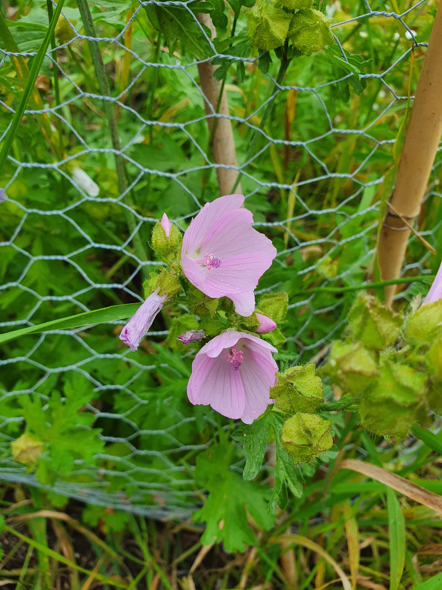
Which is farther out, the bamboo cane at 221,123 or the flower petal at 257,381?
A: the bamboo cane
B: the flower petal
A
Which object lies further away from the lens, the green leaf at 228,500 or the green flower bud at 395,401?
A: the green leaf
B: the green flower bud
A
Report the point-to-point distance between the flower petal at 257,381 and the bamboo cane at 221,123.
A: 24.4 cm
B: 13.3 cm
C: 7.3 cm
B
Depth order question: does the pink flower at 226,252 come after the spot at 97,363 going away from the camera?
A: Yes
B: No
B
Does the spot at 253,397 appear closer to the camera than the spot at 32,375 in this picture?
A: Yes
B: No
A
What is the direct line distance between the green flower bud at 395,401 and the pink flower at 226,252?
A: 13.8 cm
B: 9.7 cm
B
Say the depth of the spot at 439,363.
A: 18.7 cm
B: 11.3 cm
A
